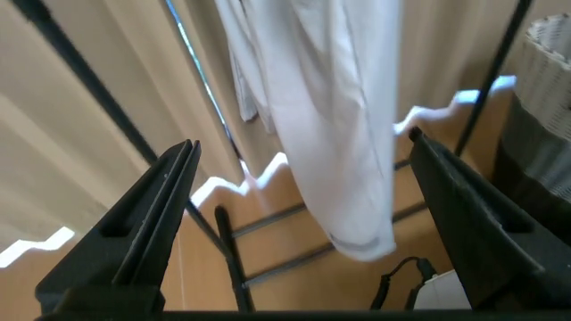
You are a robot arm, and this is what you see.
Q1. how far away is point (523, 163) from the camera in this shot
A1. ~71.0 cm

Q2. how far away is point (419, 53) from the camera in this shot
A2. ~75.9 cm

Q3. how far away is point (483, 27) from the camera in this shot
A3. ~74.5 cm

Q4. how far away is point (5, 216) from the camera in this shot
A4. ~75.6 cm

